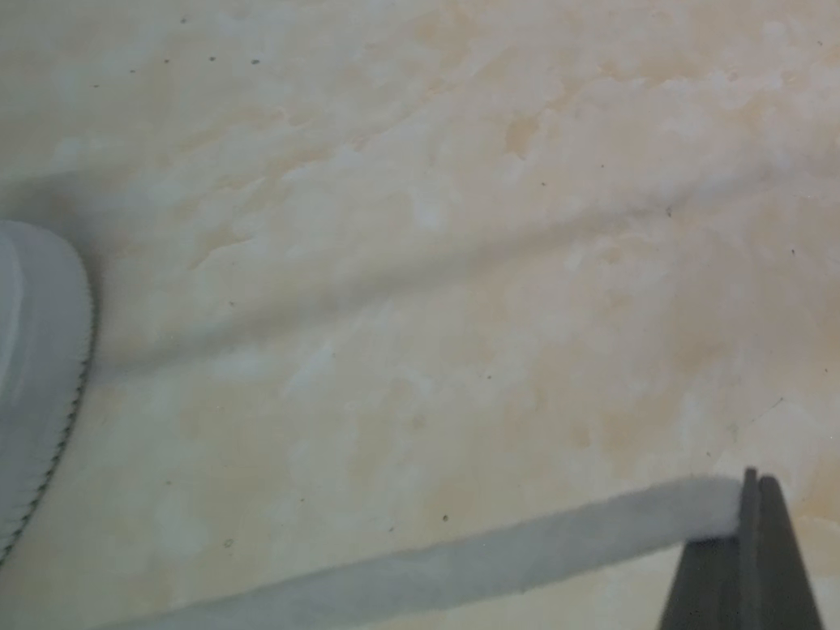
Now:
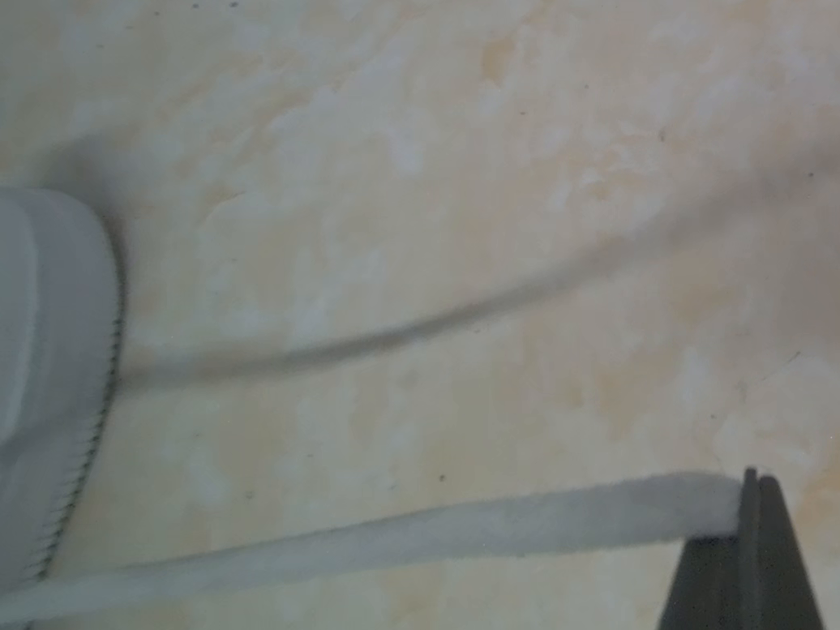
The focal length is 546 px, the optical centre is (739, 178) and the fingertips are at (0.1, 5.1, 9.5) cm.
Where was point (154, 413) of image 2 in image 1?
[119, 458]
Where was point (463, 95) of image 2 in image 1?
[487, 164]
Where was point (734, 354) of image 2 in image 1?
[727, 400]
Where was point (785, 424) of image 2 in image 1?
[770, 459]
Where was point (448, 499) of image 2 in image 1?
[452, 536]
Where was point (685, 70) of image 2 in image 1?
[690, 160]
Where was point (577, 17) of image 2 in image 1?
[597, 107]
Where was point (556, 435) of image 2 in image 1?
[563, 474]
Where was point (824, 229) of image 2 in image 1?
[803, 295]
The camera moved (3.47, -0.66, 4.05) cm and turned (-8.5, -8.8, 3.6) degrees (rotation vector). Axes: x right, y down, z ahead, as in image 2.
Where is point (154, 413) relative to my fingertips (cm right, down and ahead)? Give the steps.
In image 1: (119, 458)
Lens distortion: small
With the camera's turn undone = (119, 458) rotated by (8.5, 8.8, -3.6) degrees = (324, 361)
Disparity in x = 324 - 154 = 170 px
Pixels from centre = 324 - 739 = -415 px
Depth = (focal length * move right - pixels from centre * move ahead) / disparity = (546 * 3.47 - (-415) * 4.05) / 170 = (1894.62 - (-1680.75)) / 170 = 3575.37 / 170 = 21.0 cm
Right of the camera ≈ -22.6 cm
Down from the camera ≈ 8.4 cm
From the fingertips = (right, down, depth) - fingertips = (-22.6, 8.4, 21.0) - (0.1, 5.1, 9.5) = (-22.7, 3.3, 11.5) cm
Would the fingertips close on that exact spot? no
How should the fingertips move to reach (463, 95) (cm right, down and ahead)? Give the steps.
In image 1: (487, 164)
Lens distortion: small
With the camera's turn undone = (487, 164) rotated by (8.5, 8.8, -3.6) degrees = (578, 98)
Disparity in x = 578 - 463 = 115 px
Pixels from centre = 578 - 739 = -161 px
Depth = (focal length * move right - pixels from centre * move ahead) / disparity = (546 * 3.47 - (-161) * 4.05) / 115 = (1894.62 - (-652.05)) / 115 = 2546.67 / 115 = 22.1 cm
Right of the camera ≈ -11.2 cm
Down from the camera ≈ -3.2 cm
From the fingertips = (right, down, depth) - fingertips = (-11.2, -3.2, 22.1) - (0.1, 5.1, 9.5) = (-11.3, -8.3, 12.6) cm
Would the fingertips close on that exact spot? no
